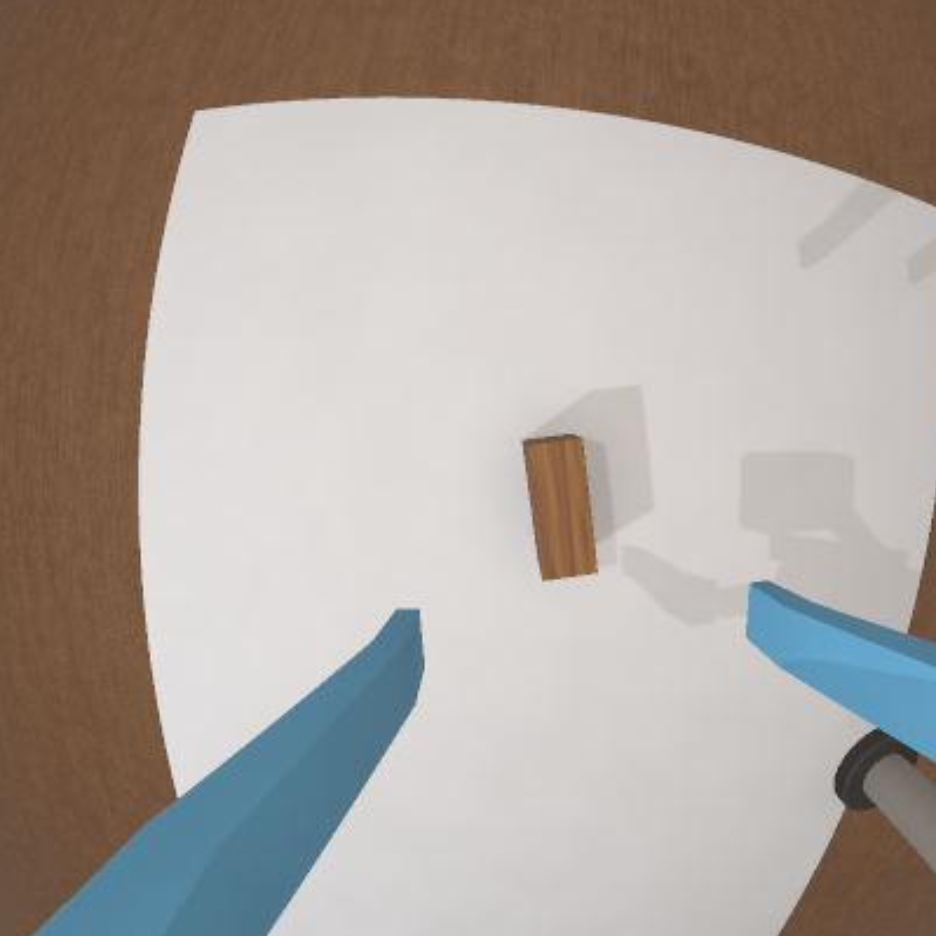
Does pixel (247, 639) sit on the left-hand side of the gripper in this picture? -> yes
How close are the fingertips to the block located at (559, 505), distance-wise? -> approx. 17.5cm
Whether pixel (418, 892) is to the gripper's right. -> no
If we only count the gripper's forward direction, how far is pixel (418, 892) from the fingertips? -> approx. 22.9cm
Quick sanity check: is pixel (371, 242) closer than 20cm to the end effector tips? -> no
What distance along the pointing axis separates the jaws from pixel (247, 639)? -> approx. 23.1cm
